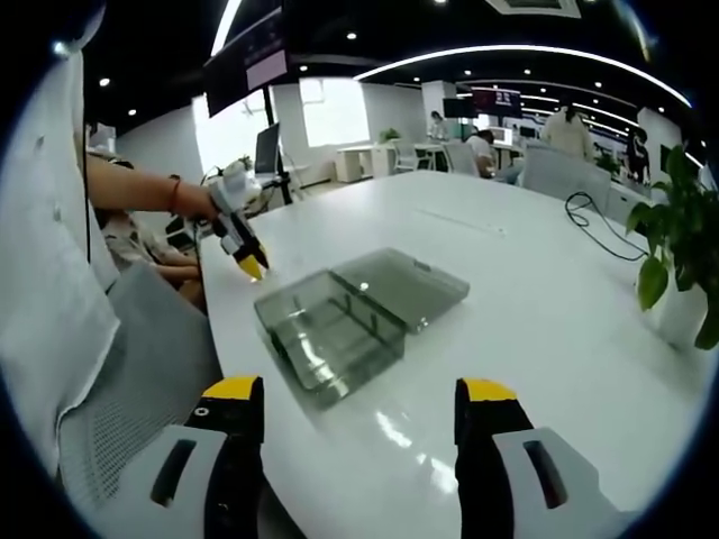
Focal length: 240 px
How far off is point (x=278, y=241) from whoever took this picture?
Answer:
57.0 centimeters
Distance of point (x=248, y=104) from camera < 260 centimeters? (yes/no)
Answer:
no
Is it more than 37 centimeters from the camera to the box located at (x=333, y=330)? (yes/no)
Answer:
no
